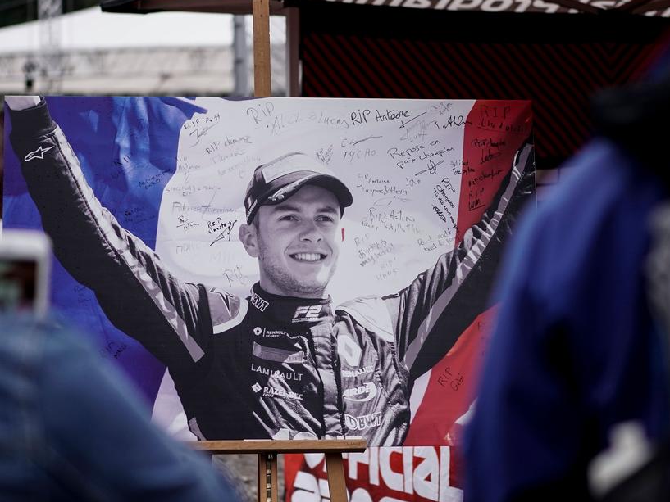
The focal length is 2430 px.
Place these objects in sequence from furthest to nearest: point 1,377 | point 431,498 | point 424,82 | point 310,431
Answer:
point 424,82
point 431,498
point 310,431
point 1,377

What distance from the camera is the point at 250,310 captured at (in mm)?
7406

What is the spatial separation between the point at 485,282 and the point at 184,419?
1.13 metres

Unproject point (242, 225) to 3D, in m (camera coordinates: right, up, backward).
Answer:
(-0.29, 0.08, -7.51)

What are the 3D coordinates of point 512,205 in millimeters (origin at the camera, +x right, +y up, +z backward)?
(573, 149, -7868)

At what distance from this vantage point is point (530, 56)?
1249 cm

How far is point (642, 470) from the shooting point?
2121 millimetres

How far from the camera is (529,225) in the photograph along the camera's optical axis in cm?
230

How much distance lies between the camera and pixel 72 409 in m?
2.05

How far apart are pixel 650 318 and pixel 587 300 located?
0.19 feet

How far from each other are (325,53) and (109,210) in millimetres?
4418

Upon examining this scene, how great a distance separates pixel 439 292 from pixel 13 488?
565cm

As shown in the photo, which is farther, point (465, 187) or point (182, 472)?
point (465, 187)

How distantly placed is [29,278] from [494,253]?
551 cm

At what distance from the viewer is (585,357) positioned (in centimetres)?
221

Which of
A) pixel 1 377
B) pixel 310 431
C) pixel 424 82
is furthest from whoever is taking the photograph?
pixel 424 82

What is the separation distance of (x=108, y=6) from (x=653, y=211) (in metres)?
8.92

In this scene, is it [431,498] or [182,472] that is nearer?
[182,472]

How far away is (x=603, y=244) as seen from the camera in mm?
2188

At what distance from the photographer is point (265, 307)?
742cm

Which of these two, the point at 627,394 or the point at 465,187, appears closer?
the point at 627,394

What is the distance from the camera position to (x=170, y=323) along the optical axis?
24.0ft

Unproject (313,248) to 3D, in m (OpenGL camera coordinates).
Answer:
(-0.07, 0.01, -7.55)
